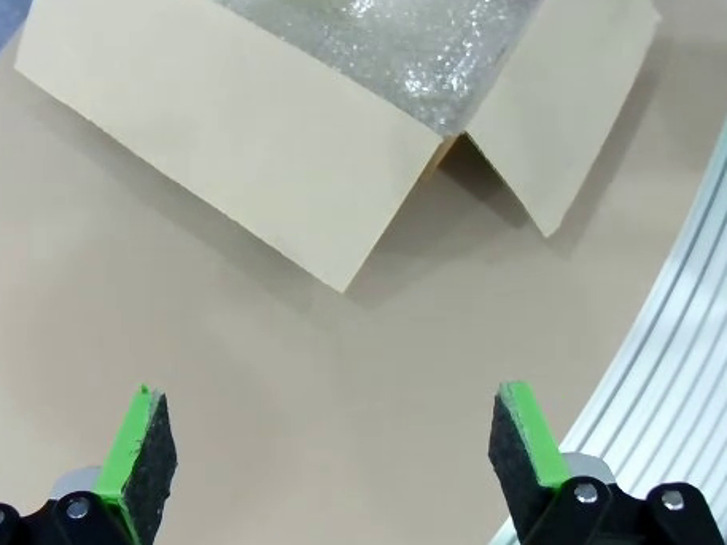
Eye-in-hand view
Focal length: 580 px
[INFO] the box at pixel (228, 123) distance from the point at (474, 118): 16 centimeters.
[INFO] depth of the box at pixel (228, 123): 37 centimeters.
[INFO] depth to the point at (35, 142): 43 centimeters.
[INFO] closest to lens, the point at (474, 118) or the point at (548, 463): The point at (548, 463).
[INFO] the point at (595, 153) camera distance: 41 centimeters.
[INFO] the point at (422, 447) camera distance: 42 centimeters.
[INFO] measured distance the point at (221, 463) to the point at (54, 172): 27 centimeters.
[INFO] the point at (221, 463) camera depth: 41 centimeters.
